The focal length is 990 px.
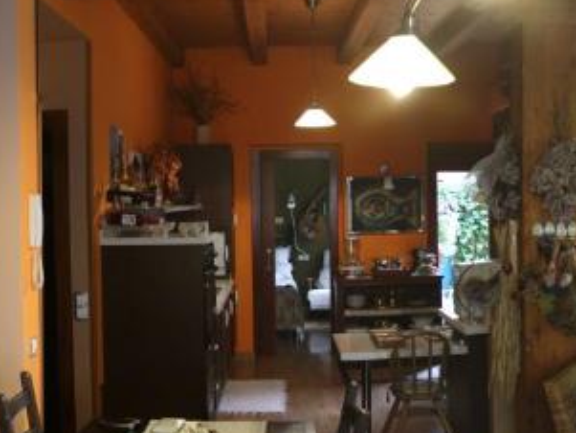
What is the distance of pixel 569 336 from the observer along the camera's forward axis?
481 cm

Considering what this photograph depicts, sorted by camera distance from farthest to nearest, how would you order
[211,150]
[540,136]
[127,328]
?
[211,150], [127,328], [540,136]

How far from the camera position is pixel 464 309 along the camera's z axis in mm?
5308

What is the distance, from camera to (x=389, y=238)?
32.7ft

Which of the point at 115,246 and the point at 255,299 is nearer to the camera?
the point at 115,246

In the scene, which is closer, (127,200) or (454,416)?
(454,416)

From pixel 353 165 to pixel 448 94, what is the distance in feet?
4.01

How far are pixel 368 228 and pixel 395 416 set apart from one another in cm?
593

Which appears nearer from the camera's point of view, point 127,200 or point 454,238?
point 127,200

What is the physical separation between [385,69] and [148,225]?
3724 mm

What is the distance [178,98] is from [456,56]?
2.63 meters

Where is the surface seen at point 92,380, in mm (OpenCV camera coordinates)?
(-1141, 1008, 6622)

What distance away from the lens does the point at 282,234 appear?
12075 mm

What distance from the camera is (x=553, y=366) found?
482cm

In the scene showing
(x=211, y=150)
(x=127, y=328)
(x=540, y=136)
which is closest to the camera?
(x=540, y=136)

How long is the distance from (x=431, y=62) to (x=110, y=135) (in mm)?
3963

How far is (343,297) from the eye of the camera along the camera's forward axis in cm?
911

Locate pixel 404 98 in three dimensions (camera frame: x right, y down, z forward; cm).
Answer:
(116, -118, 997)

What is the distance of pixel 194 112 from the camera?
9.85 metres

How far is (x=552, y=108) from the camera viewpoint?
479 cm

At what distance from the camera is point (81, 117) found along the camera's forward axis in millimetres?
6227

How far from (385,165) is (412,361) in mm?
4946

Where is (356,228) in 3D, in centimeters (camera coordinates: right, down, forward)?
(69, 12, 991)
